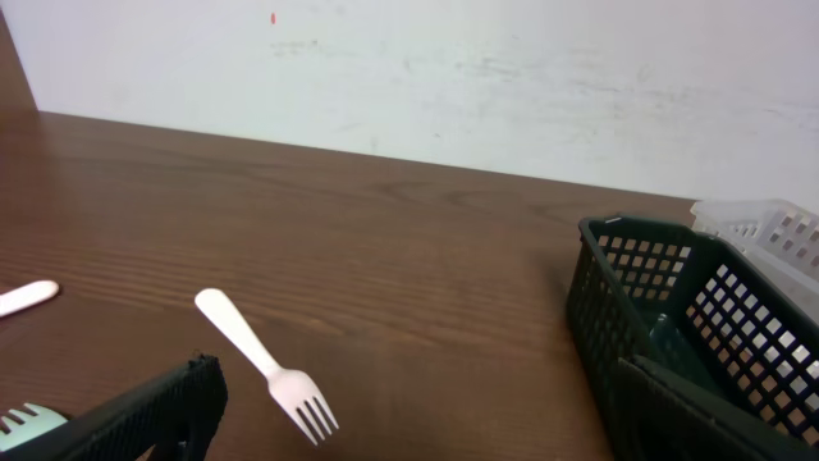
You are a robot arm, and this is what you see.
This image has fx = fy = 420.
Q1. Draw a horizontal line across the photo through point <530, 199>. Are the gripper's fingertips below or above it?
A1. Below.

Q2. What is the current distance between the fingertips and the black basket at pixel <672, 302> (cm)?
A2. 35.9 cm.

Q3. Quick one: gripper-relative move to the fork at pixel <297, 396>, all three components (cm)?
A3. 7.3 cm left, 13.8 cm down, 11.9 cm forward.

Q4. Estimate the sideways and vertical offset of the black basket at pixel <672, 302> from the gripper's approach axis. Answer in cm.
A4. 23.1 cm right, 14.7 cm down.

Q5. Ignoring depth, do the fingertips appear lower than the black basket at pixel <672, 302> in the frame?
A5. Yes.

